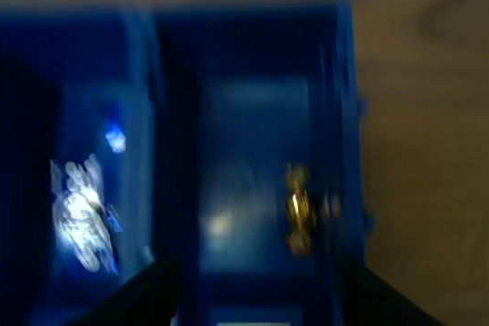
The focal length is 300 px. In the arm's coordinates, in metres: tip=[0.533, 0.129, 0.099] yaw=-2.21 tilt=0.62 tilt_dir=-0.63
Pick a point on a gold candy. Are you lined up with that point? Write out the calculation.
Gold candy: at (298, 215)
Going straight down, the gripper lands at: (264, 229)
Offset right in the image ≈ 0.021 m
Offset up in the image ≈ 0.010 m
Image right, in the arm's axes = (cos(yaw), sin(yaw)) = (cos(-2.21), sin(-2.21)) = (-0.597, -0.803)
Image up, in the arm's axes = (-sin(yaw), cos(yaw)) = (0.803, -0.597)
Move = offset right × image right + offset up × image up = 0.021 × (-0.597, -0.803) + 0.010 × (0.803, -0.597) = (-0.005, -0.023) m
New position = tip + move = (0.533, 0.129) + (-0.005, -0.023) = (0.528, 0.106) m
Length of the move = √((-0.005)² + (-0.023)²) = 0.024 m
Lined up (within 0.02 m)? 0.024 ≥ 0.02, so no
